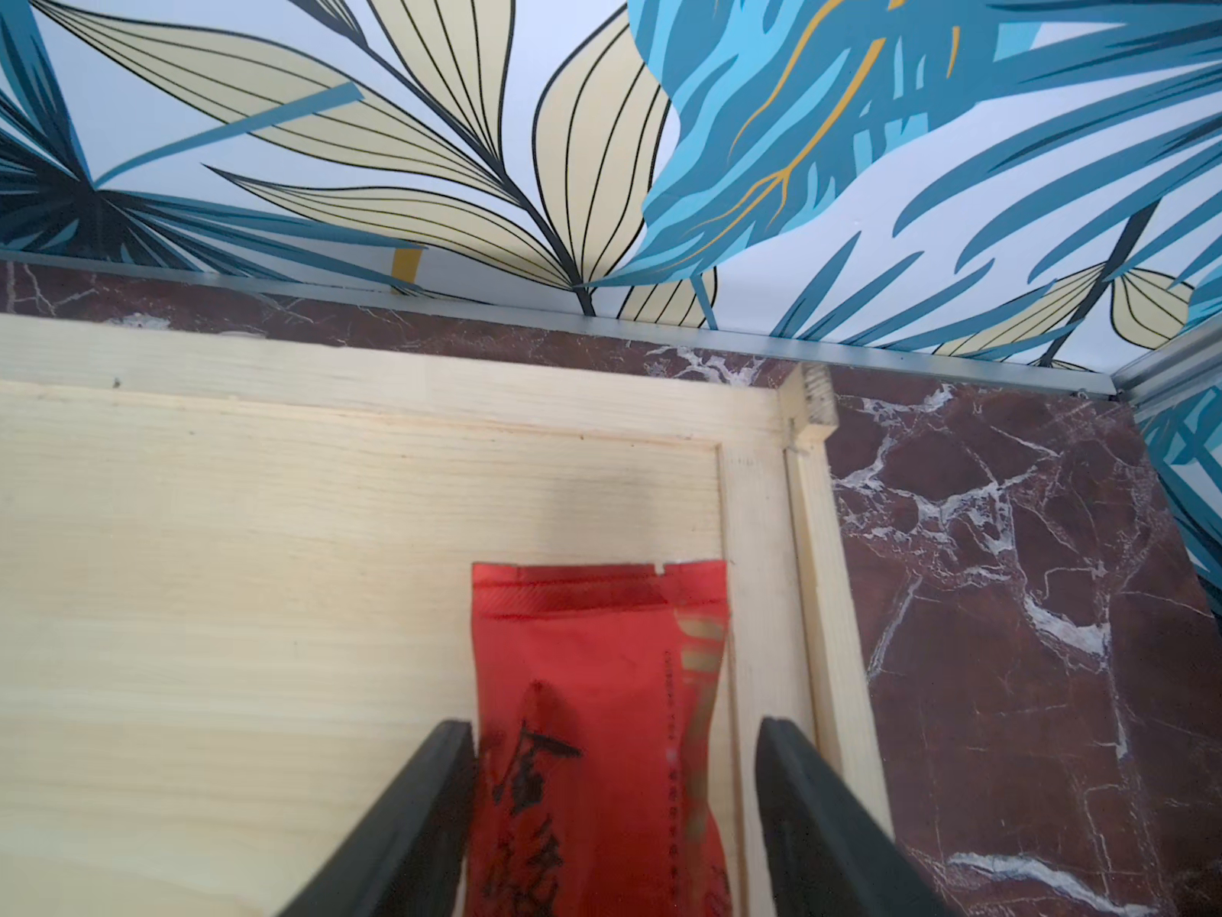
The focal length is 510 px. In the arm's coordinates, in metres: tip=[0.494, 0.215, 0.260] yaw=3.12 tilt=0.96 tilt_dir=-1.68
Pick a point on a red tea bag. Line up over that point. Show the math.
Red tea bag: at (622, 851)
Where the gripper would land: (616, 745)
Offset right in the image ~ 0.000 m
Offset up in the image ~ -0.014 m
Image right, in the arm's axes = (cos(yaw), sin(yaw)) = (cos(3.12), sin(3.12)) = (-1.000, 0.022)
Image up, in the arm's axes = (-sin(yaw), cos(yaw)) = (-0.022, -1.000)
Move = offset right * image right + offset up * image up = 0.000 * (-1.000, 0.022) + (-0.014) * (-0.022, -1.000) = (0.000, 0.014) m
Goal = tip + move = (0.494, 0.215) + (0.000, 0.014) = (0.494, 0.229) m
Length of the move = sqrt(0.000**2 + 0.014**2) = 0.014 m
Lined up before moving (within 0.02 m)? 0.014 < 0.02, so yes
